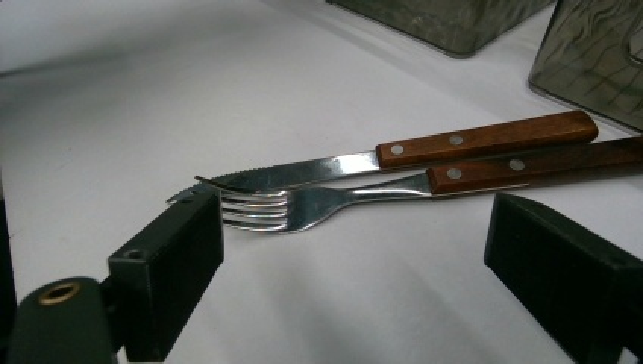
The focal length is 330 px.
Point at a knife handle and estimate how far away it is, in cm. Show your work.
Location: (566, 128)
Edges: (377, 155), (595, 124)
Apparent size = √((595 - 377)² + (155 - 124)²) = 220 px
Real size ≈ 9.5 cm
Depth = focal length · real size / apparent size = 330 · 9.5 / 220 = 14.2 cm
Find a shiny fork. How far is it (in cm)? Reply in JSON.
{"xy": [279, 211], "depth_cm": 15.3}
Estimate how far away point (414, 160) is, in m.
0.15
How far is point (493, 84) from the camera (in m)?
0.19
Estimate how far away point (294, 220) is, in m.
0.15
